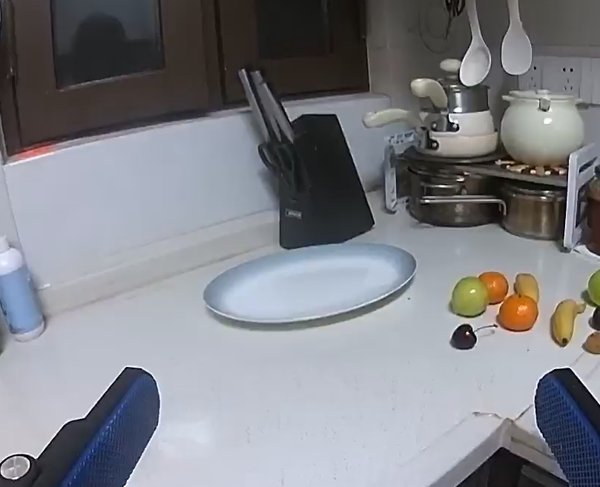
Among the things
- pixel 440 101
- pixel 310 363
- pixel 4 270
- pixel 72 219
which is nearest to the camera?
pixel 310 363

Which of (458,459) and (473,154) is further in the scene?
(473,154)

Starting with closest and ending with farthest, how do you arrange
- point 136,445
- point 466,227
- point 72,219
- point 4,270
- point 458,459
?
point 136,445
point 458,459
point 4,270
point 72,219
point 466,227

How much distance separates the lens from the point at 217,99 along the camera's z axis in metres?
0.806

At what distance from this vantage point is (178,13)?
68.0 cm

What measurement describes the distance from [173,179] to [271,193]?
192 millimetres

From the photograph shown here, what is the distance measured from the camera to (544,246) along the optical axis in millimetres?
706

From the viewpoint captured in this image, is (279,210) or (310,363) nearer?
(310,363)

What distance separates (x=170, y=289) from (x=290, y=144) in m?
0.299

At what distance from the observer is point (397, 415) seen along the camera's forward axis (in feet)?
1.284

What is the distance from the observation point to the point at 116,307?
663 mm

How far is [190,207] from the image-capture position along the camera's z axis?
0.763m

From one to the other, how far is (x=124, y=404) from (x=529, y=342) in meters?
0.483

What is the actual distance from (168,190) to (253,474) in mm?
509

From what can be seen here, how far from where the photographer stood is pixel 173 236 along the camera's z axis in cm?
75.6

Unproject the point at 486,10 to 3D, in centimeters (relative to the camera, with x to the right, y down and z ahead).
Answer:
(34.9, -45.5, 74.4)

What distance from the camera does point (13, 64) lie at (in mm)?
575

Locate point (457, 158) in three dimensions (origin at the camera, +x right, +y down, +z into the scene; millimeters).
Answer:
(289, -157, 796)

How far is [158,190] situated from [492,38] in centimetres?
68.3

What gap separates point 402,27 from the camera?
899 millimetres

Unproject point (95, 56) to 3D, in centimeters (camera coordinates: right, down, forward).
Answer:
(-33.9, -29.9, 64.4)

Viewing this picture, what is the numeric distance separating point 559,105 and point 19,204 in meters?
0.884
